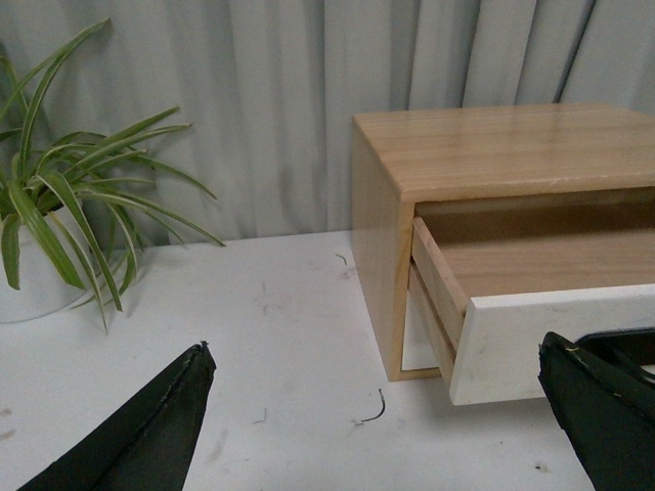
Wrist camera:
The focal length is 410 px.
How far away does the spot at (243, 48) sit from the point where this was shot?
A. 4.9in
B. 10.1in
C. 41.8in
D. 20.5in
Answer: D
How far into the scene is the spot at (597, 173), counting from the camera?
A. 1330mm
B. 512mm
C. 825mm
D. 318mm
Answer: D
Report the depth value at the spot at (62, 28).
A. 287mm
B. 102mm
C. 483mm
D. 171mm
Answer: C
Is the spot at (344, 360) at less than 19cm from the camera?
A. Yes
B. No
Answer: B
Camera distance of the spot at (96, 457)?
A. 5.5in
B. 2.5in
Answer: B
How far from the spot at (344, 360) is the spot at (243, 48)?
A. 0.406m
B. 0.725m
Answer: A
